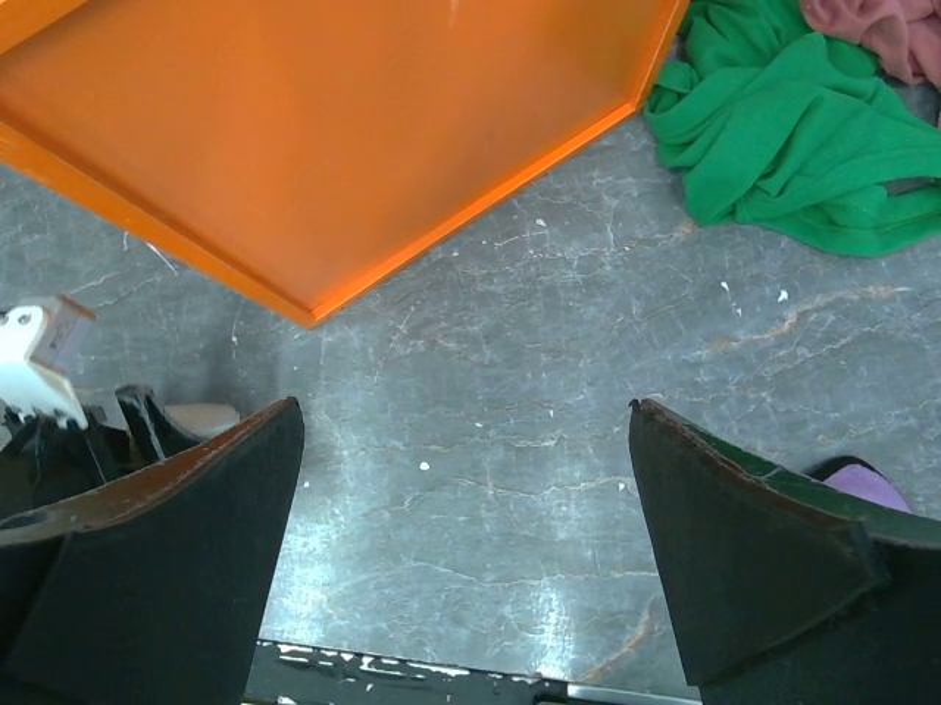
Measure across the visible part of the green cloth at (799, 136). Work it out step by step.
Real span ≈ 14.8 cm
Endpoints: (778, 230), (822, 35)
Apparent span = √((822 − 778)² + (230 − 35)²) = 200 px
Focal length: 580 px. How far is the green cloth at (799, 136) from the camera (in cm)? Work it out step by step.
Distance = focal length × real span / apparent span = 580 × 14.8 / 200 = 42.9 cm
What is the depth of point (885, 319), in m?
0.46
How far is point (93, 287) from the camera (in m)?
0.50
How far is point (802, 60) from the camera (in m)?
0.42
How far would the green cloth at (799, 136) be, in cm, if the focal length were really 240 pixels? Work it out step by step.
Distance = focal length × real span / apparent span = 240 × 14.8 / 200 = 17.8 cm
